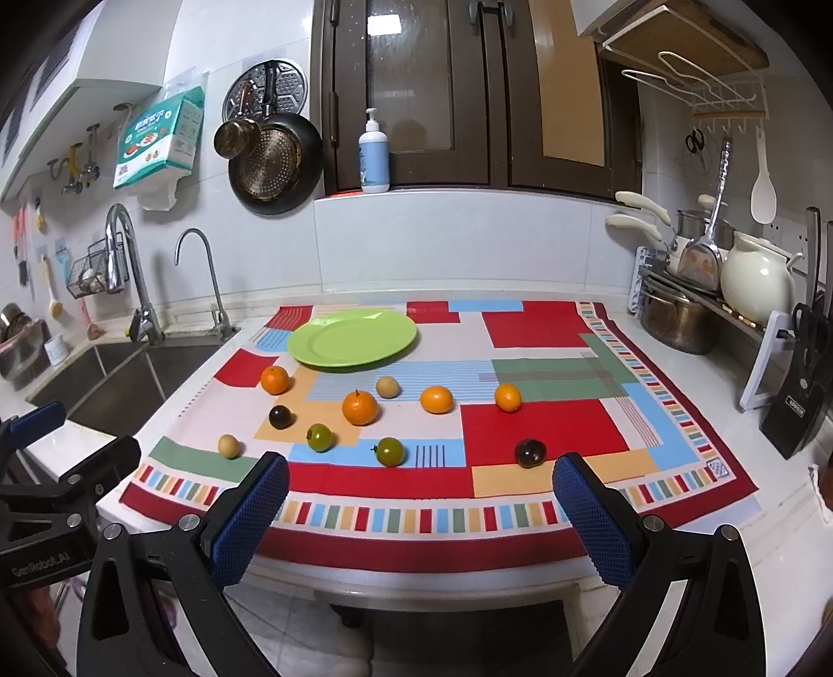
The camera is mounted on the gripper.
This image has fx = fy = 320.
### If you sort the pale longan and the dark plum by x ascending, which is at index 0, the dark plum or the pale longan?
The pale longan.

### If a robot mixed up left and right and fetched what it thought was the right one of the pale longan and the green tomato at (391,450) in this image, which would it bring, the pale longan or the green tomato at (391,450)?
The pale longan.

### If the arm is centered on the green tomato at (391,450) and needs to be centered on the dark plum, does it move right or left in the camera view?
Right.

